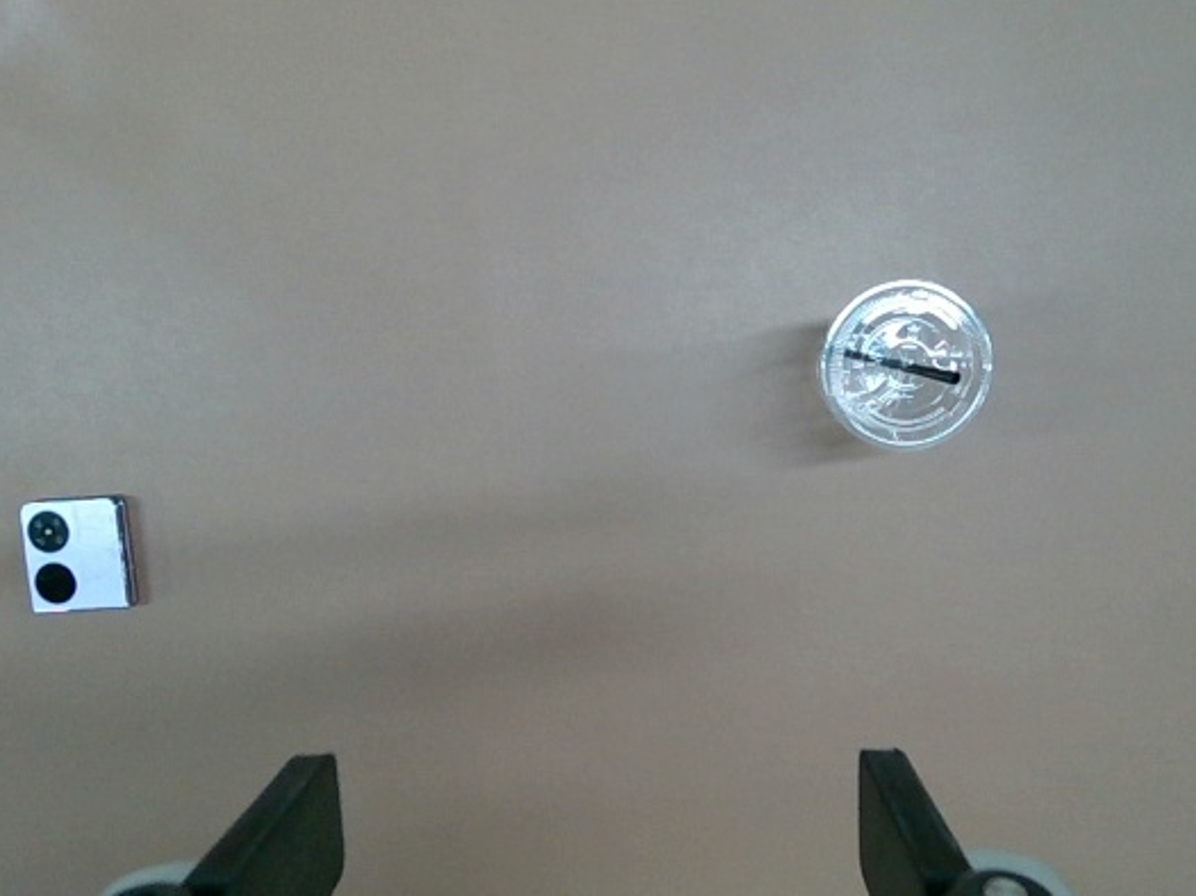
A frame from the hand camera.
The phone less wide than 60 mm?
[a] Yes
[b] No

b

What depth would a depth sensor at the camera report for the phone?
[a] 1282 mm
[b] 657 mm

b

